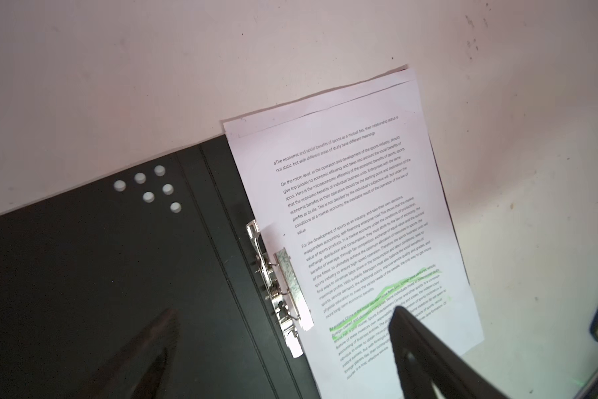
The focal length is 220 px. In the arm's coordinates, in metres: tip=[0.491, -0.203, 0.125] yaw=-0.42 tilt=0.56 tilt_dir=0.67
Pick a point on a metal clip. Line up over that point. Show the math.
Metal clip: pixel (270, 276)
Where the gripper would land: (244, 260)
Gap right in the image ~ 0.024 m
Gap up in the image ~ -0.015 m
Image right, in the arm's axes = (cos(yaw), sin(yaw)) = (cos(-0.42), sin(-0.42)) = (0.913, -0.408)
Image up, in the arm's axes = (-sin(yaw), cos(yaw)) = (0.408, 0.913)
Move = gap right * image right + gap up * image up = 0.024 * (0.913, -0.408) + (-0.015) * (0.408, 0.913) = (0.016, -0.023) m
Goal = tip + move = (0.491, -0.203) + (0.016, -0.023) = (0.507, -0.226) m
Distance to move = sqrt(0.016**2 + (-0.023)**2) = 0.028 m
Lined up already (within 0.02 m)? 0.028 >= 0.02, so no
